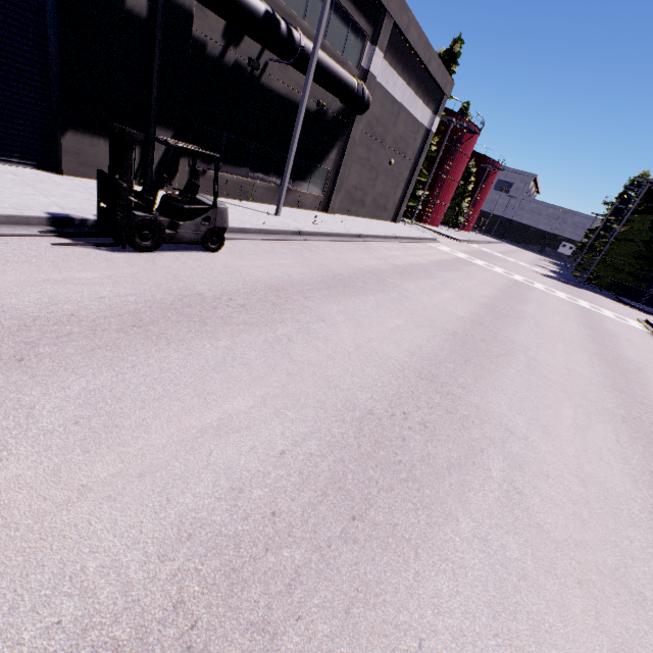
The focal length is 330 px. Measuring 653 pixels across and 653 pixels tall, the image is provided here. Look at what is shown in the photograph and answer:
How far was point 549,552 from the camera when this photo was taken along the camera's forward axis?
130 inches

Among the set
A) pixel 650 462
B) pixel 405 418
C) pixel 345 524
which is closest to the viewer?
pixel 345 524

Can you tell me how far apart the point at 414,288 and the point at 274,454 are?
9.13 m

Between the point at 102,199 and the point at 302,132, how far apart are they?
11.8 metres

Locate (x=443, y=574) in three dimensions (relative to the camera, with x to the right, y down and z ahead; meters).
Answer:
(0.99, 2.11, 2.77)

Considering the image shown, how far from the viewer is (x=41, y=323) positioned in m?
4.01

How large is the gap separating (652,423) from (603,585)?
19.2 feet

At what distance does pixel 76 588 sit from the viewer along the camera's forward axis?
2.01 m

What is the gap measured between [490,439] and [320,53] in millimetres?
14884

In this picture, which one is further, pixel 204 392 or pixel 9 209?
pixel 9 209

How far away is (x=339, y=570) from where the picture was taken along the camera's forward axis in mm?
2553

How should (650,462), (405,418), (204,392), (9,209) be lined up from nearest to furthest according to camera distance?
(204,392), (405,418), (650,462), (9,209)

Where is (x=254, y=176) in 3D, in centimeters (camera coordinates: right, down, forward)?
(-328, -687, 1491)

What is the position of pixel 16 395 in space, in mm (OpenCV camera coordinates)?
(-2895, 644, 3053)

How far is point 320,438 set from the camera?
3.74m

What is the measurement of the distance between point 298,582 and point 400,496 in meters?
1.37

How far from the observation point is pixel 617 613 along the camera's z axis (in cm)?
294

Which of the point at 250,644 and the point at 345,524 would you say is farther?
the point at 345,524

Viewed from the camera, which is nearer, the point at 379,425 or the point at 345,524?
the point at 345,524

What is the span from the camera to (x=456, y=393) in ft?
18.5

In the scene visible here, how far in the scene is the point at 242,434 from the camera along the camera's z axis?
11.3ft

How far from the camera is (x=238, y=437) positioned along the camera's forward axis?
134 inches

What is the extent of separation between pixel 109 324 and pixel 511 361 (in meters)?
8.16
